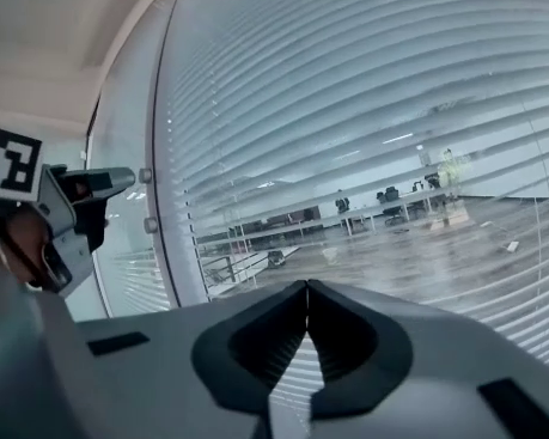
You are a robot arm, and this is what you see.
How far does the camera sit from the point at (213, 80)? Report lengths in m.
approx. 0.235 m

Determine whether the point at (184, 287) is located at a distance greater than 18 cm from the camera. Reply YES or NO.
YES

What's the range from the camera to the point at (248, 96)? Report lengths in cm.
approx. 20.2 cm

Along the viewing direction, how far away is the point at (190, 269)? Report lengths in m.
approx. 0.306 m

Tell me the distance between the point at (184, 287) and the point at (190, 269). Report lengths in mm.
approx. 39 mm

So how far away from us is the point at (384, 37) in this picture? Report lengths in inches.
approx. 4.2 in

